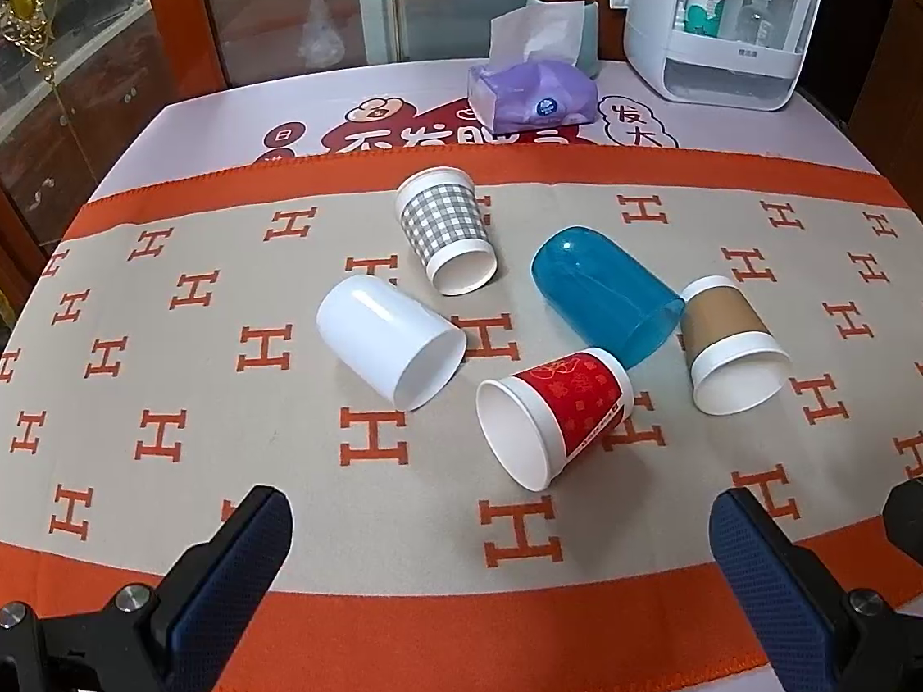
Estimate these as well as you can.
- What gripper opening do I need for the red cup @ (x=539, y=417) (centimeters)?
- Somewhere near 5.7 centimeters.
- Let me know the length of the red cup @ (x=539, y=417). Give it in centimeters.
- Around 9.5 centimeters, longest side.
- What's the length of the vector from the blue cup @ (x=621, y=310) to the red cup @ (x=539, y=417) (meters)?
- I get 0.104 meters.
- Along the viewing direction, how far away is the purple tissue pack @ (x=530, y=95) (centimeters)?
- Its depth is about 52.3 centimeters.
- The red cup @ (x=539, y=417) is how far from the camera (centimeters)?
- 26.6 centimeters.
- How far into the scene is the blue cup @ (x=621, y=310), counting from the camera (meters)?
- I'd estimate 0.324 meters.
